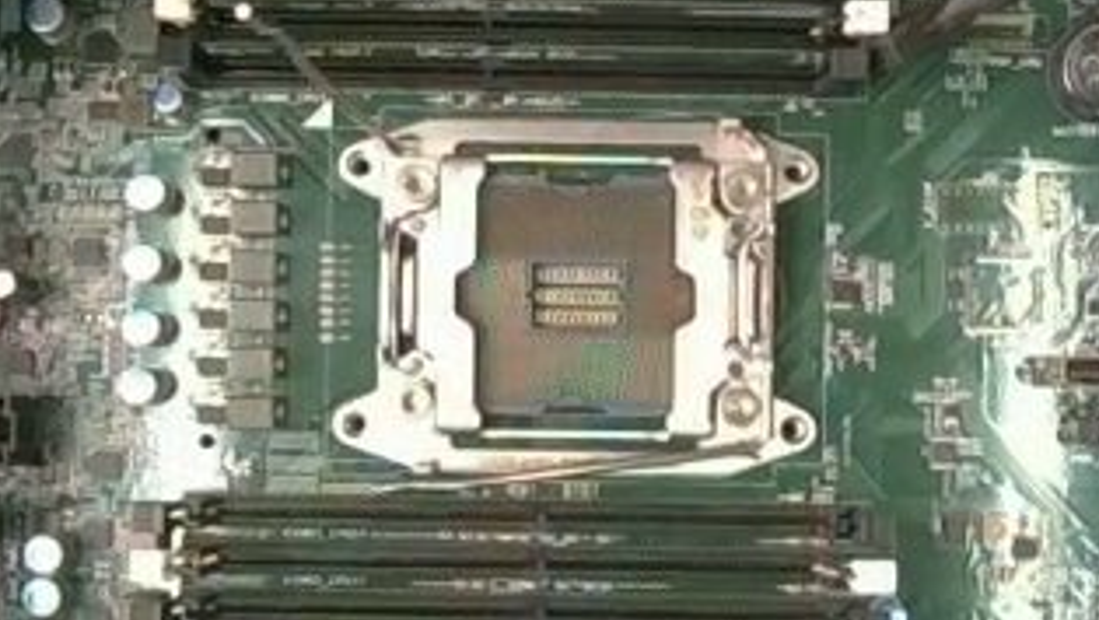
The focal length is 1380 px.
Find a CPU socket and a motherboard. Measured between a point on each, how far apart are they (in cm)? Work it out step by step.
CPU socket: pixel (575, 271), depth ~ 29.6 cm
Motherboard: pixel (498, 352), depth ~ 29.5 cm
Offset across the image ~ 2.4 cm
Depth offset = 29.6 - 29.5 = 0.1 cm
Distance = sqrt(offset across the image**2 + depth offset**2) = sqrt(2.4**2 + 0.1**2) = 2.4 cm
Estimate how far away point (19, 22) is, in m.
0.300
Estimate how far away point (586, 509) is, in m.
0.295
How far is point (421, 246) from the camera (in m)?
0.295
